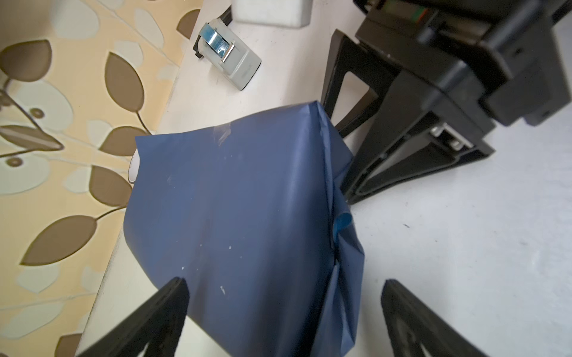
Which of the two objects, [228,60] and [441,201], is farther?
[228,60]

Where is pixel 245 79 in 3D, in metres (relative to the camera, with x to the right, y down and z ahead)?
(-0.058, -0.136, 0.295)

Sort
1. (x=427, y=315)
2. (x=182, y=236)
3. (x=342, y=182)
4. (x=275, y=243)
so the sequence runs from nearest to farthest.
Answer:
(x=427, y=315) → (x=275, y=243) → (x=342, y=182) → (x=182, y=236)

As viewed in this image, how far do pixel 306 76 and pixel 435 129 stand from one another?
0.566 ft

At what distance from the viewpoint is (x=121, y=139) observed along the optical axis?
458 millimetres

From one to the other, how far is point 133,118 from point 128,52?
13.8 cm

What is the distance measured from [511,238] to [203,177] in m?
0.199

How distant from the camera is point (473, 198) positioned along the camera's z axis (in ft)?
0.395

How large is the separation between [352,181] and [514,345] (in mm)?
108

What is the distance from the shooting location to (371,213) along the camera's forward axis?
0.152 metres

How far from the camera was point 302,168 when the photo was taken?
0.331 ft

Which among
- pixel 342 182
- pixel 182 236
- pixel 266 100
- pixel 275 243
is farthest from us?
pixel 266 100

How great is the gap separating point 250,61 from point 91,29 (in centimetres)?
38.5

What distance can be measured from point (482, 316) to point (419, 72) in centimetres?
12.4

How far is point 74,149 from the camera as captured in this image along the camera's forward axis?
40.3 cm

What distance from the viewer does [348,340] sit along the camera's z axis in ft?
0.376

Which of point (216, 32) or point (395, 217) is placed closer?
point (395, 217)

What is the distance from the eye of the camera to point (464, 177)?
126mm

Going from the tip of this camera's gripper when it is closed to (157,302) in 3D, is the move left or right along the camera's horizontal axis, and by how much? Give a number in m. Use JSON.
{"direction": "left", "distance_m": 0.049}

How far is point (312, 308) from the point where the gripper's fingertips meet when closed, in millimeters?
18

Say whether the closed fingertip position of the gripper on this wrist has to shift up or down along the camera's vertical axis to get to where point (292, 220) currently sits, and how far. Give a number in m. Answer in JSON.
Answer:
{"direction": "up", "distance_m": 0.032}

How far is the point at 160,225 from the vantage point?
181 mm

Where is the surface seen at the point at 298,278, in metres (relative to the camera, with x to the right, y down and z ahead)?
(0.007, 0.045, 0.095)

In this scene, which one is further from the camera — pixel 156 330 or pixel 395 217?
pixel 395 217

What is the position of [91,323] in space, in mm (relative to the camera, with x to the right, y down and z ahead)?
(-407, 286, 416)

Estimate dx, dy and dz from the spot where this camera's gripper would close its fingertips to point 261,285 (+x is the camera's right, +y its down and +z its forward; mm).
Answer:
(-10, -3, 1)

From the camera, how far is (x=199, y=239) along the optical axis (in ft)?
0.448
